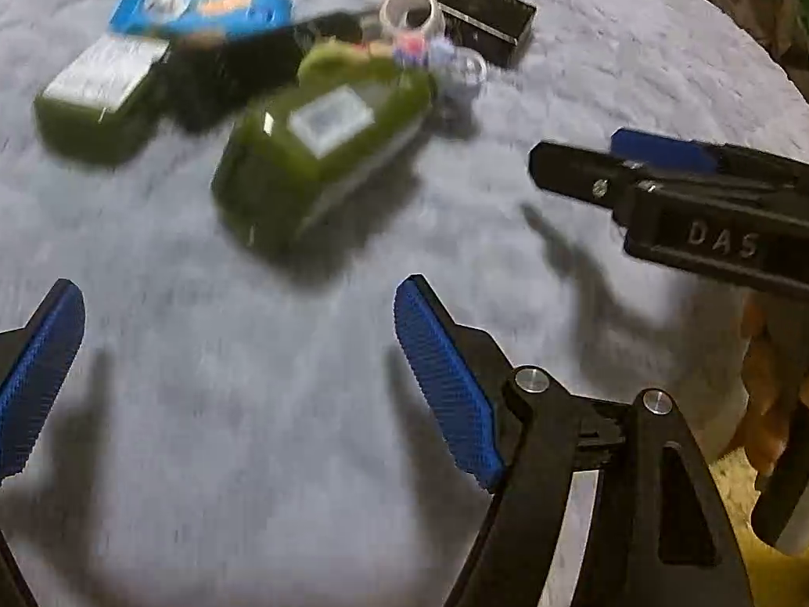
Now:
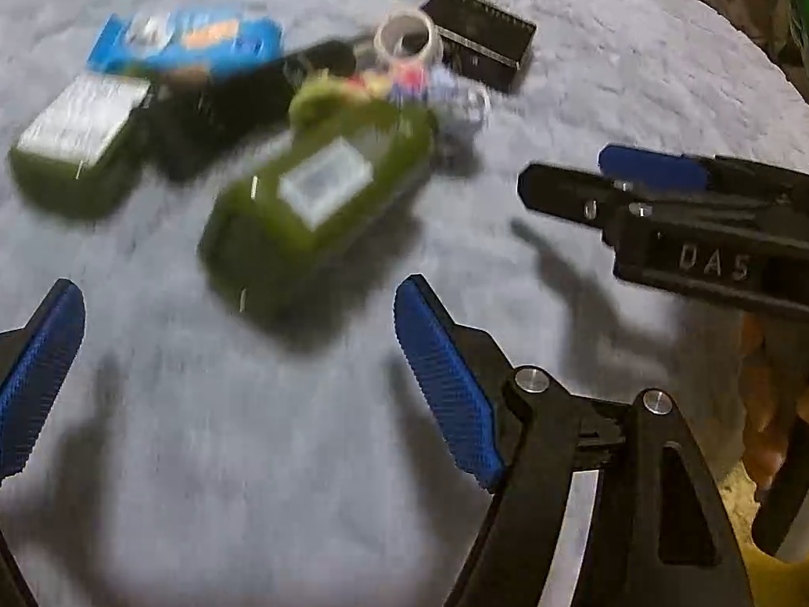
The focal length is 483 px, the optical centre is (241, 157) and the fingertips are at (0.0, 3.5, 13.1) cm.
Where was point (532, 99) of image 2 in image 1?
[530, 76]
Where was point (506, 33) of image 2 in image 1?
[507, 13]
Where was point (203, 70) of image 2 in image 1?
[218, 35]
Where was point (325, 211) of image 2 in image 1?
[330, 145]
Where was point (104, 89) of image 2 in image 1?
[125, 47]
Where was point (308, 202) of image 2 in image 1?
[314, 135]
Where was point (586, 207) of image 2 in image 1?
[595, 185]
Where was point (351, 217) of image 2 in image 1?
[354, 156]
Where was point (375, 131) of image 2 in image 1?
[377, 83]
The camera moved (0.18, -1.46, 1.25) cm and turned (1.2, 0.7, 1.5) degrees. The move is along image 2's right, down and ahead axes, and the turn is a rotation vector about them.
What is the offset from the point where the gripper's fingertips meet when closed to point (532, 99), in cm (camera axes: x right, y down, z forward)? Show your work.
Match in image 1: (530, 76)
Lens distortion: too large to triangulate
Estimated depth: about 23.4 cm
Right of the camera: about 16.3 cm
Down from the camera: about -3.2 cm
From the fingertips = (right, down, depth) - fingertips = (16.3, -3.2, 23.4) - (0.0, 3.5, 13.1) = (16.3, -6.7, 10.3) cm
Between the fingers? no
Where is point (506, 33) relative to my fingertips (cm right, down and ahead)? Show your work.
Match in image 1: (507, 13)
Lens distortion: too large to triangulate
Estimated depth: about 25.0 cm
Right of the camera: about 15.8 cm
Down from the camera: about -7.4 cm
From the fingertips = (right, down, depth) - fingertips = (15.8, -7.4, 25.0) - (0.0, 3.5, 13.1) = (15.8, -10.9, 11.9) cm
Between the fingers? no
